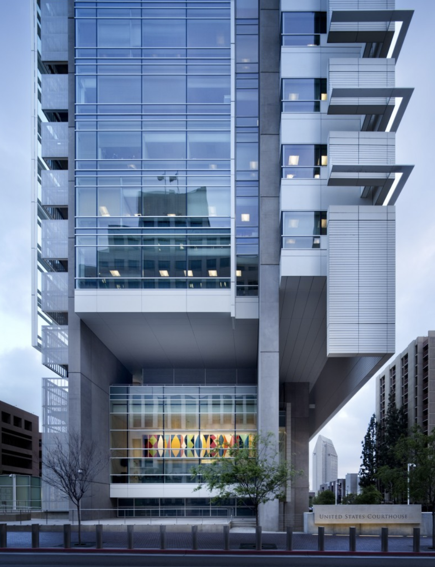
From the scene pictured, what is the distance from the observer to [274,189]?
1305 inches

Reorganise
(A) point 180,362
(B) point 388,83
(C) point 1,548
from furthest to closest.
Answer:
(A) point 180,362 → (B) point 388,83 → (C) point 1,548

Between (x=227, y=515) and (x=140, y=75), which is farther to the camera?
(x=227, y=515)

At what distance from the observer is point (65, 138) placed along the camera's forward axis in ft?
118

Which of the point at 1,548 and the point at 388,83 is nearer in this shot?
the point at 1,548

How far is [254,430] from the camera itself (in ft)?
135

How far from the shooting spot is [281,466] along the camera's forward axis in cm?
2622

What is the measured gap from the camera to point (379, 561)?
19.4 metres

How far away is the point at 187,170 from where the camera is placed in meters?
34.5

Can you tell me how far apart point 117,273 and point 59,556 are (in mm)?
16611

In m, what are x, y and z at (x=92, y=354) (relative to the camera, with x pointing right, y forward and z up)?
(-7.46, 36.66, -4.21)

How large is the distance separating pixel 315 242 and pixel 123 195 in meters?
11.0

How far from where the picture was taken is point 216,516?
1580 inches

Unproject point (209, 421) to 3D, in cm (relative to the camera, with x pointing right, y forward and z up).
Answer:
(-54, 4122, -922)

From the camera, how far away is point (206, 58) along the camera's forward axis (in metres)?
34.6

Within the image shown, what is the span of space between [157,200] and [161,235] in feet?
6.56

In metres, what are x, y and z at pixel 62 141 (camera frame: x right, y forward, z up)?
(-9.13, 36.12, 8.35)

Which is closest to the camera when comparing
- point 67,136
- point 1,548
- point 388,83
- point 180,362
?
point 1,548

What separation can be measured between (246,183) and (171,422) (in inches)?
661

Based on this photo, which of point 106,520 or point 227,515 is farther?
point 227,515

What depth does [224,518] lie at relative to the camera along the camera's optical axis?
34.0m

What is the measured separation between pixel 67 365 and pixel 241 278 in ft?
36.5

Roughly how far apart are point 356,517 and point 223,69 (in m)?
24.2
